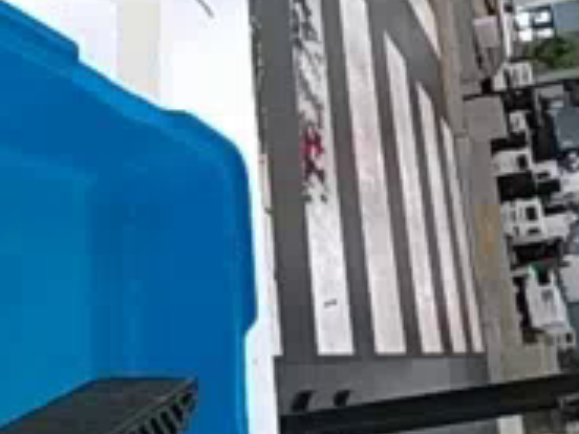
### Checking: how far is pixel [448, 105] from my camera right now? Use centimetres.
687.9

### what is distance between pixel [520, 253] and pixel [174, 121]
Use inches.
393.6

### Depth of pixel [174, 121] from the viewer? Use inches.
16.6

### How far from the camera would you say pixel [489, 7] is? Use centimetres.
830.5

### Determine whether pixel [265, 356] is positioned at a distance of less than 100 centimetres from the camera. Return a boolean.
true

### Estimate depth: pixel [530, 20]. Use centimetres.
859.5

